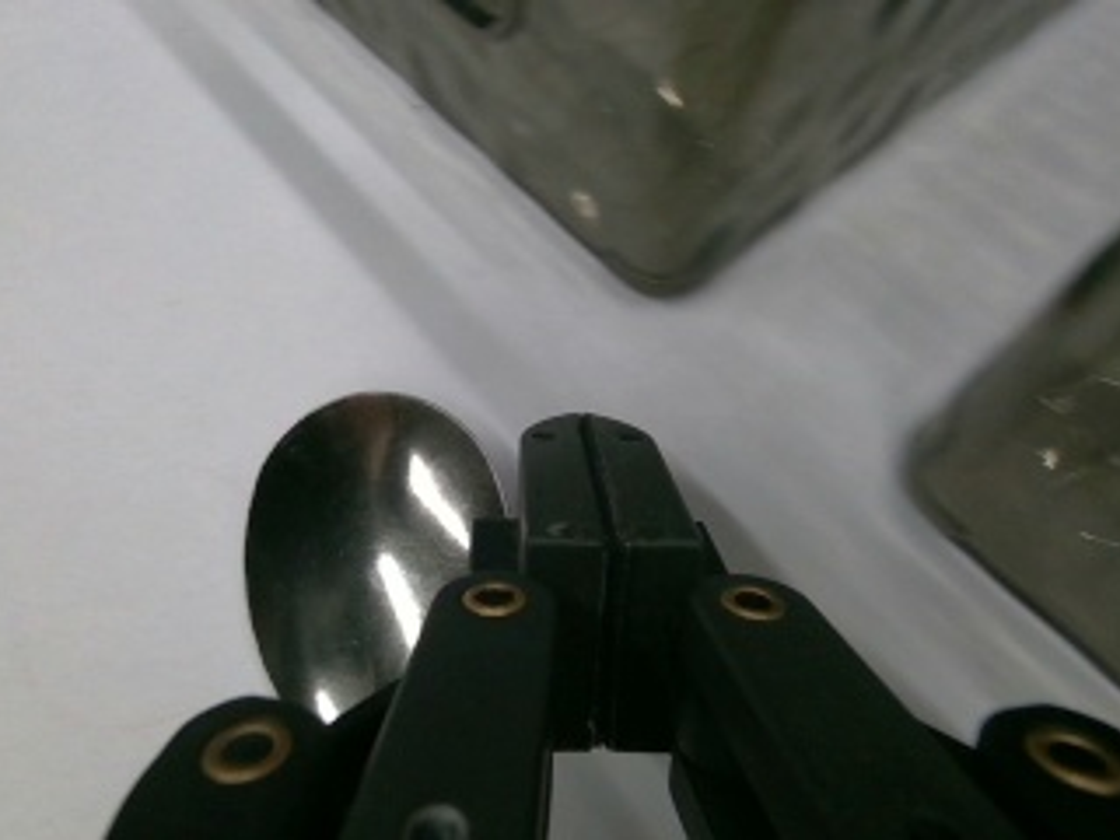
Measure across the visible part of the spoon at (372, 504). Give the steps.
Physical size: about 3.7 cm
Edges: (267, 670), (432, 410)
Apparent size = sqrt((432 - 267)^2 + (670 - 410)^2) = 308 px
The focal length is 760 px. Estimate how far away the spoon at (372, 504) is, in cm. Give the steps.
Distance from the camera = focal length * physical size / apparent size = 760 * 3.7 / 308 = 9.1 cm
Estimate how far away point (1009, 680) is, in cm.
10.0
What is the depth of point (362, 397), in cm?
9.8
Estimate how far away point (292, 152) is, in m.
0.146
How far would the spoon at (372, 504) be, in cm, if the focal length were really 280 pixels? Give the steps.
Distance from the camera = focal length * physical size / apparent size = 280 * 3.7 / 308 = 3.4 cm
